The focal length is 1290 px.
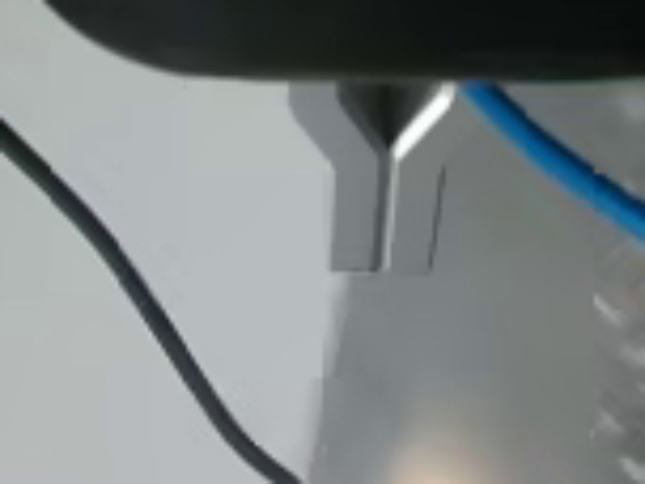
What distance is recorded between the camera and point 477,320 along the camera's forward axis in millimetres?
226

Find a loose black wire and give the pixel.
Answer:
(10, 159)

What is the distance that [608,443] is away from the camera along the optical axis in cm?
21.0

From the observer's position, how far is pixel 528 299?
0.225m

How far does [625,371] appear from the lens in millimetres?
213

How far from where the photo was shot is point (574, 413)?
0.214m
